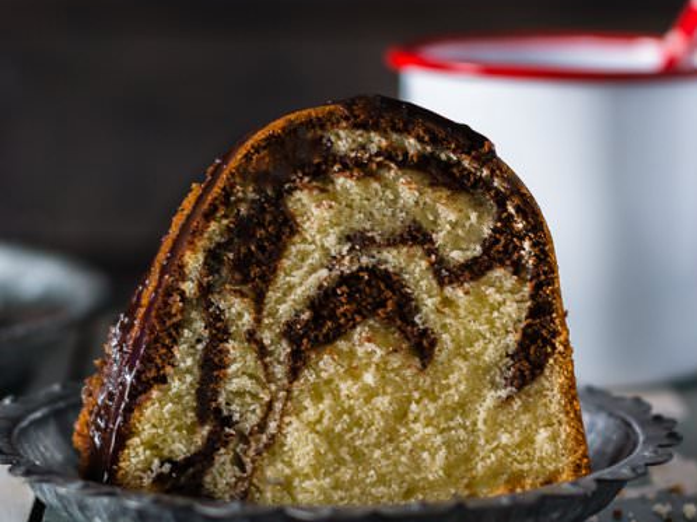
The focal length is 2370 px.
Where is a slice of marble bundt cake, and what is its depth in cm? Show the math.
Location: (343, 325)
Edges: (87, 392), (553, 270)
Size in the image = sqrt((553 - 87)^2 + (392 - 270)^2) = 482 px
Physical size ≈ 8.6 cm
Depth = focal length * physical size / size in the image = 2370 * 8.6 / 482 = 42.3 cm
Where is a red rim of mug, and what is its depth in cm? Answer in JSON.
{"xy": [553, 73], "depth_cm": 53.4}
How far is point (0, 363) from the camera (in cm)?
50.1
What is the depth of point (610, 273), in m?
0.545
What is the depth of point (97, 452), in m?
0.424
